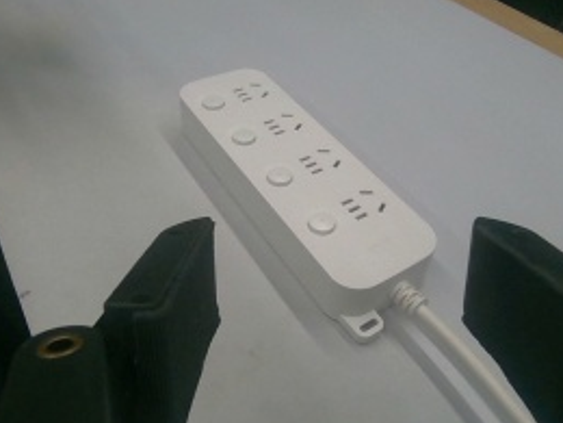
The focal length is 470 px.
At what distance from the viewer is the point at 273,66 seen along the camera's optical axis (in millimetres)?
419

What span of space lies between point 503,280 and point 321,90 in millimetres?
332

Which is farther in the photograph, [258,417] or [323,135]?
[323,135]

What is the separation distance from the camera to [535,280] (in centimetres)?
7.8

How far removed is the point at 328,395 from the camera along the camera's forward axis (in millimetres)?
217

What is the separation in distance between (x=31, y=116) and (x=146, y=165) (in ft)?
0.34

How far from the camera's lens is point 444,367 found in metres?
0.23

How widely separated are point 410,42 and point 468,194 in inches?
8.44

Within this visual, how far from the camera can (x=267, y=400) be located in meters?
0.21

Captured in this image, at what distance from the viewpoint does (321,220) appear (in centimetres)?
24.9

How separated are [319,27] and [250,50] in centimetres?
8.8

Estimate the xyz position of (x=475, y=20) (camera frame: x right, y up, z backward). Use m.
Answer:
(0.212, 0.208, -0.512)

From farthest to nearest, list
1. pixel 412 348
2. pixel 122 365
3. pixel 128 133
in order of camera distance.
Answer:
pixel 128 133 > pixel 412 348 > pixel 122 365

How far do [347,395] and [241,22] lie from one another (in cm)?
38.2

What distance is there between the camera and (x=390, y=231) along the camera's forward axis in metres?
0.25

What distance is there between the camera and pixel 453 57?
0.45 metres

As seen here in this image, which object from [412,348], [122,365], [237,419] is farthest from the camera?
[412,348]

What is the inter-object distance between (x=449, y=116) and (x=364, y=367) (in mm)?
239

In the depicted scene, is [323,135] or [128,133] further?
[128,133]

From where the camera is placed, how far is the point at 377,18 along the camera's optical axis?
502mm

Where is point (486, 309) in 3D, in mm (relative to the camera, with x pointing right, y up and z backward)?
(41, -20, -93)

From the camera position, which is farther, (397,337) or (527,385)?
(397,337)

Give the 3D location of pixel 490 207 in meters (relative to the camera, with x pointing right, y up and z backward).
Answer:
(0.140, 0.003, -0.312)
